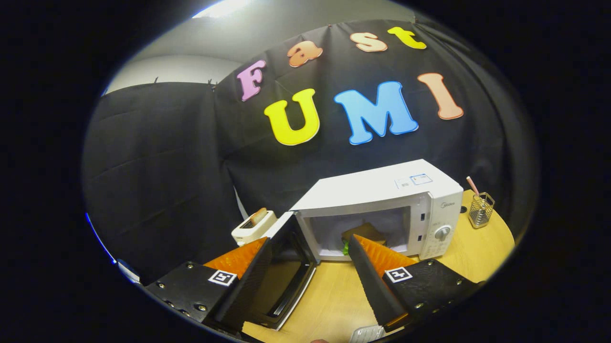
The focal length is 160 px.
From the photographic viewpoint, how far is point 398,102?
22.10 inches

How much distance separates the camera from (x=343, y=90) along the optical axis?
64.5 cm

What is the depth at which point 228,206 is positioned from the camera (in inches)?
38.33

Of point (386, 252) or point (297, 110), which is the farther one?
point (297, 110)

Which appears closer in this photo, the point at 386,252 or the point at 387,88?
the point at 386,252

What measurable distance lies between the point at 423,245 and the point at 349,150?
575 millimetres

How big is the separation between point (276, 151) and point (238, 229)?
1.795 feet

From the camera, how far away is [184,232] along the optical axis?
2.094 feet

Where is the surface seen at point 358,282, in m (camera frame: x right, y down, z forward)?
(0.126, 0.309, 0.297)

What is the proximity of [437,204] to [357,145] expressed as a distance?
1.782 feet

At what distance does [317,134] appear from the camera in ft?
2.509

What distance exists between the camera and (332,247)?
429 mm

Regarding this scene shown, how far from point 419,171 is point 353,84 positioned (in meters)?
0.575

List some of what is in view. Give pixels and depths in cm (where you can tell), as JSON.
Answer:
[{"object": "white microwave", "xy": [382, 190], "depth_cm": 32.2}, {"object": "pale wooden table", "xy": [334, 296]}, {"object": "round dial", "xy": [442, 233]}, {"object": "small white toaster", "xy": [253, 226], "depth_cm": 52.7}, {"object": "wire mesh holder", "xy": [480, 209]}, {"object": "food", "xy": [365, 233], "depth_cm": 40.8}]

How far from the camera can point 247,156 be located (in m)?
0.968

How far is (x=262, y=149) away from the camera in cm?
91.4

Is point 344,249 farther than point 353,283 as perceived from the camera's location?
Yes

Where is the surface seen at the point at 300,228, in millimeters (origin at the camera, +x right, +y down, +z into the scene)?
(-23, 142, 364)
